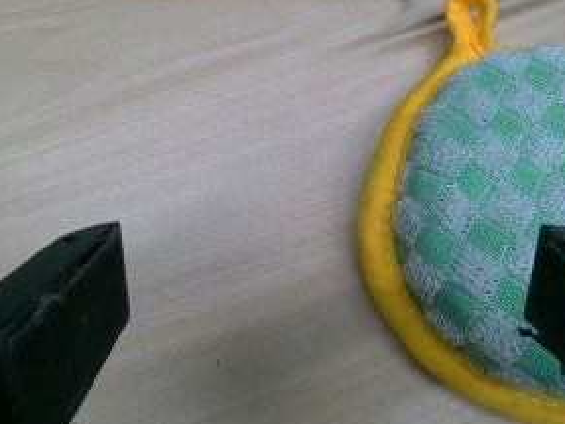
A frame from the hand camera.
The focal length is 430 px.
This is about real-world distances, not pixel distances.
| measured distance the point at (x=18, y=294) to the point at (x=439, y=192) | 103 mm. |
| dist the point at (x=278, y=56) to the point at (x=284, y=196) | 57 mm. |
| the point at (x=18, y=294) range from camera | 63 mm. |
